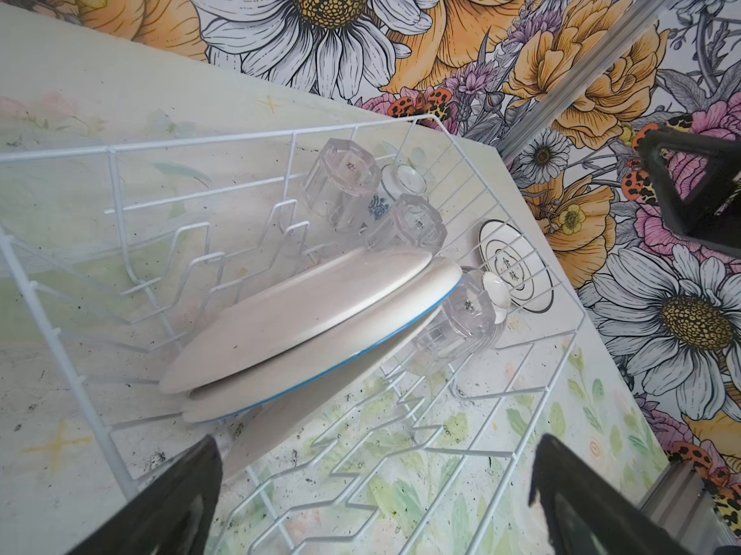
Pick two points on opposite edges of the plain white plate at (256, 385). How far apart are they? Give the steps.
Physical span ≈ 16.0 cm
Edge pixels: (188, 421), (461, 272)
Span in pixels = sqrt((461 - 188)^2 + (421 - 272)^2) = 311 px
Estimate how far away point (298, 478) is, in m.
0.272
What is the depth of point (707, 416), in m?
0.578
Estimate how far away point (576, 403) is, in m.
0.507
